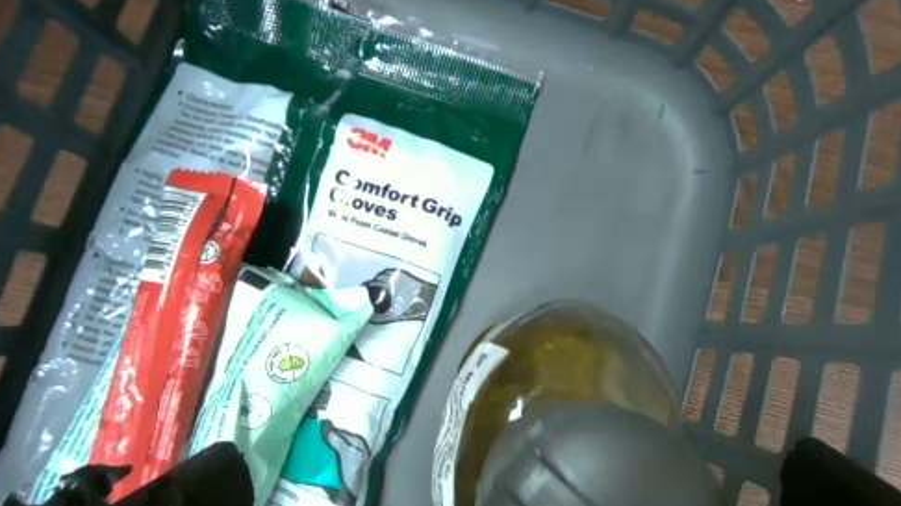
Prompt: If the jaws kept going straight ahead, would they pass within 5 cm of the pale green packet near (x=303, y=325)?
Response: no

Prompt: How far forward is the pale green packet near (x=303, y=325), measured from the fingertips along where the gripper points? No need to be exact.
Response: 9 cm.

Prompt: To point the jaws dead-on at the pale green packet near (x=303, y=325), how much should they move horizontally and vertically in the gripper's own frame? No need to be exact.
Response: 7 cm to the left; 3 cm down.

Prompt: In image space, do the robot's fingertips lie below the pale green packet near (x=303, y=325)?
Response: Yes.

